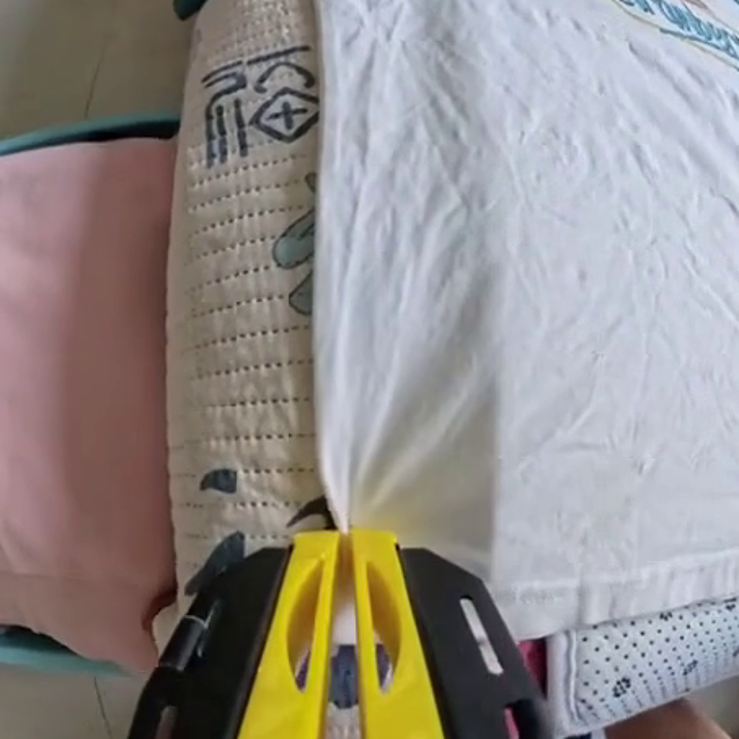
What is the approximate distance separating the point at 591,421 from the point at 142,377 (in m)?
0.34

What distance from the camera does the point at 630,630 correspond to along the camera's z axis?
209mm

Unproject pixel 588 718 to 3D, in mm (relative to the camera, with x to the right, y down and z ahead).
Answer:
(135, 190, 197)

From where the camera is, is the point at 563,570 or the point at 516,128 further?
the point at 516,128

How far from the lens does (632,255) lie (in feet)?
0.82

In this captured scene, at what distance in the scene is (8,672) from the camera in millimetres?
666

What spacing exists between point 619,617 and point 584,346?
0.15 meters

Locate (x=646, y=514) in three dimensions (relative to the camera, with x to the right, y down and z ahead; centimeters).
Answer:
(15.5, 6.9, 22.1)

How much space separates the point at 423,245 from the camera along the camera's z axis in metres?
0.24

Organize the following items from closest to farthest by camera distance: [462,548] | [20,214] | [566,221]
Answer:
[462,548] → [566,221] → [20,214]

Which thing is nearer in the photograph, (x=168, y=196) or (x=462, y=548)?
(x=462, y=548)

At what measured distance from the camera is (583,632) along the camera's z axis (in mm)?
202

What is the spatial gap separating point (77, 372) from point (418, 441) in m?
0.32

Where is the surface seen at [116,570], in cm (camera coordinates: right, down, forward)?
(-23.3, 16.8, 35.1)

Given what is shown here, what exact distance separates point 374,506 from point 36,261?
39.6 cm

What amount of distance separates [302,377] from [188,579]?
13.6cm

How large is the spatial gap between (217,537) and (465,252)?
0.20m

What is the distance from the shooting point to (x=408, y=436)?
22.0cm

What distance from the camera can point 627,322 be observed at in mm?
242

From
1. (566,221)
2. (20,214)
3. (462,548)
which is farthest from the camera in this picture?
(20,214)

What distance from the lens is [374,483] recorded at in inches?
8.45

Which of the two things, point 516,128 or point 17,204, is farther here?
point 17,204

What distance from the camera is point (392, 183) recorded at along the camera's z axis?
0.26 metres
